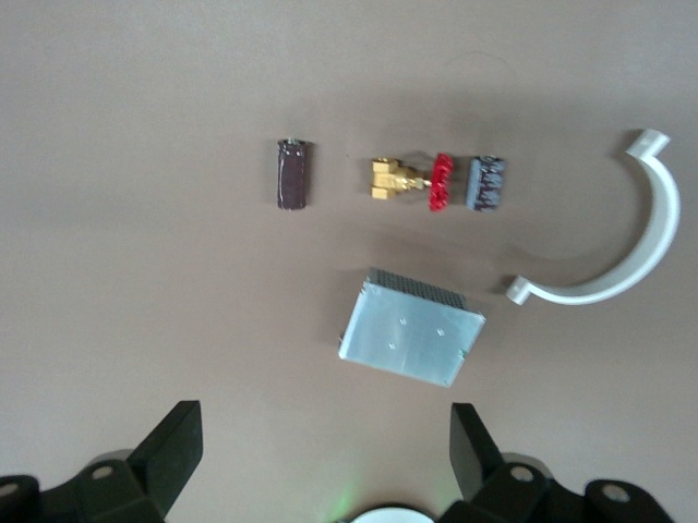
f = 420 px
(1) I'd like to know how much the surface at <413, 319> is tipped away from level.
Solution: 1°
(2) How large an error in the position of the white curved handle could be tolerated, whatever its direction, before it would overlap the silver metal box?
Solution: 3 cm
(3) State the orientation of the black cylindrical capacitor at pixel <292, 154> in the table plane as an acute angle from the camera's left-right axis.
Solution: 88°
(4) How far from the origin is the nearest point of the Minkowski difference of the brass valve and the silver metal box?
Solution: 8 cm
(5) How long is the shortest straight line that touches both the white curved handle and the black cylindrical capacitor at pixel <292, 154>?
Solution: 23 cm
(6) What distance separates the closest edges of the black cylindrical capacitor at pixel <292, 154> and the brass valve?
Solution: 6 cm
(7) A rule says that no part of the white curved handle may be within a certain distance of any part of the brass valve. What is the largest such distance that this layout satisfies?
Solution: 14 cm
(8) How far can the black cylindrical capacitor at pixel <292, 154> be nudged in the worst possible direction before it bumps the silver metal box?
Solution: 9 cm
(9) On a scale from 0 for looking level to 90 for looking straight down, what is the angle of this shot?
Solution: 65°
